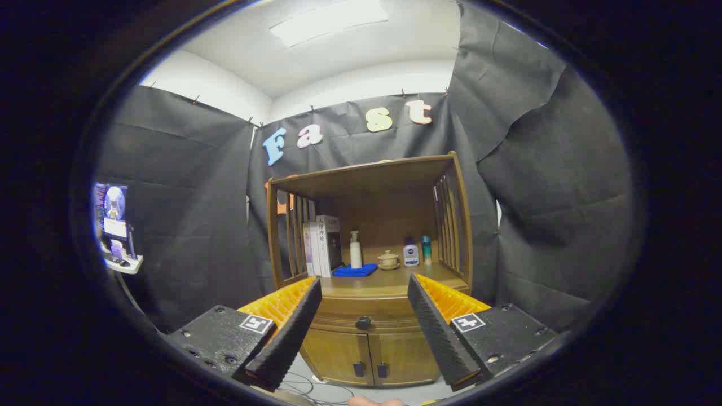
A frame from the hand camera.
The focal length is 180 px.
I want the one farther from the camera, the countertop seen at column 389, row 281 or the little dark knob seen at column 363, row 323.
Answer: The countertop
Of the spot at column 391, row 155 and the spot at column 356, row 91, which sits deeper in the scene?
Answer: The spot at column 356, row 91
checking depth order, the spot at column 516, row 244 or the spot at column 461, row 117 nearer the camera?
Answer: The spot at column 516, row 244
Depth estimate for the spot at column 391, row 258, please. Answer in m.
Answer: Approx. 0.670 m
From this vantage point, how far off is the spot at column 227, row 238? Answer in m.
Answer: Approx. 0.952 m
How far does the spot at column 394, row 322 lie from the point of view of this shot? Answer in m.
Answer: Approx. 0.363 m
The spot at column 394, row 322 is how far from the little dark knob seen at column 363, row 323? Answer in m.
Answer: Approx. 0.079 m
